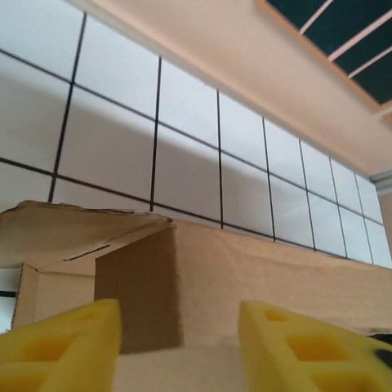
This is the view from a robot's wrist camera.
Input: Which direction and how far sideways to align the fingertips with the cardboard @ (282, 270)?
[1] left 5.0 centimeters [2] right 5.0 centimeters
Output: [2] right 5.0 centimeters
Input: Along the viewing direction, how far away is the cardboard @ (282, 270)?
[1] 15.6 centimeters [2] 25.7 centimeters
Output: [1] 15.6 centimeters
